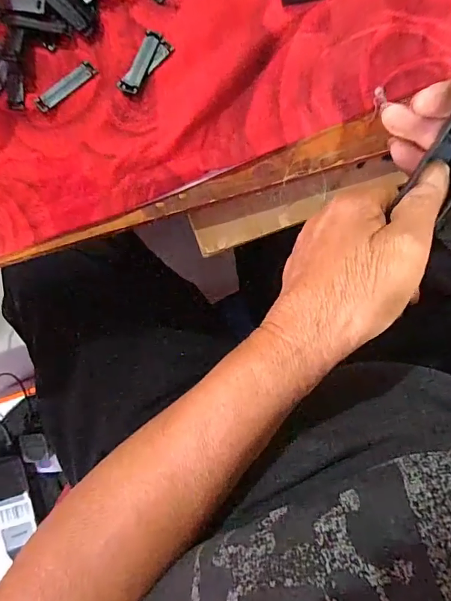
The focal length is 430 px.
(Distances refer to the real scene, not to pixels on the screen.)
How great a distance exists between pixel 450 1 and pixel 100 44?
24.3 centimetres

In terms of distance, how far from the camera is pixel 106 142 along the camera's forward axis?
28.7 cm

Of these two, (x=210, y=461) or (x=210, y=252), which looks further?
(x=210, y=252)

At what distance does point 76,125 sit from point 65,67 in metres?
0.040

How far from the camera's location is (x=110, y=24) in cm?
28.9

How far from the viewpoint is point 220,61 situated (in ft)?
0.964

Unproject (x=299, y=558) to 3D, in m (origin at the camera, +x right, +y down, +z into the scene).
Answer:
(0.030, 0.104, 0.170)

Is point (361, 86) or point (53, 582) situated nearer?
point (53, 582)

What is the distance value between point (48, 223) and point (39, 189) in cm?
2.3

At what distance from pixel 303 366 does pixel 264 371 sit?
1.9 cm

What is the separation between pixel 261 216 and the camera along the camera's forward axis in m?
0.315

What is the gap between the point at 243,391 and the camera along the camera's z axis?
200 mm

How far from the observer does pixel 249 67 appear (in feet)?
0.969

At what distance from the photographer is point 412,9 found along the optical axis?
0.978 feet

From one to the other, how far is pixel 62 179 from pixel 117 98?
0.067 m

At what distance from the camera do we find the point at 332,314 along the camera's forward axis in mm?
200

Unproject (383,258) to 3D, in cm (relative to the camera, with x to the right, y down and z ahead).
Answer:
(7.4, -2.0, 19.9)

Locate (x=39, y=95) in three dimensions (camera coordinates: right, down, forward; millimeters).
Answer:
(-124, -137, 286)

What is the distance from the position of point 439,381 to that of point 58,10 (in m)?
0.348

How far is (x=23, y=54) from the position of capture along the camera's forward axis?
28.4 centimetres

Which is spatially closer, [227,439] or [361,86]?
[227,439]
